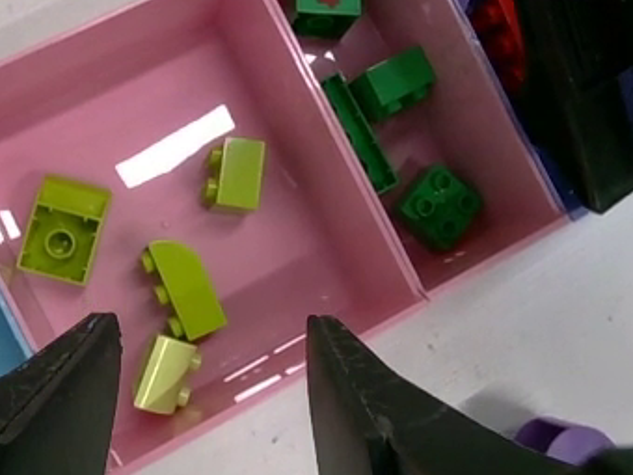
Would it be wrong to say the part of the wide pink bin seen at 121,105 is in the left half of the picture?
no

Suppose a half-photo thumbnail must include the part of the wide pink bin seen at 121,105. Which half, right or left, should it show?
left

